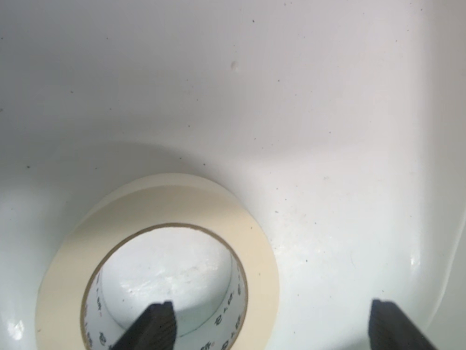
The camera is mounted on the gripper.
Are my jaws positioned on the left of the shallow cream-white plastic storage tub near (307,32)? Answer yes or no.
Yes
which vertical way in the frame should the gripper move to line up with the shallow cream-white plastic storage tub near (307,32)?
Up
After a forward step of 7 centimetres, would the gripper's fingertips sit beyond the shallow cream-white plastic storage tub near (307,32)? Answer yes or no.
No
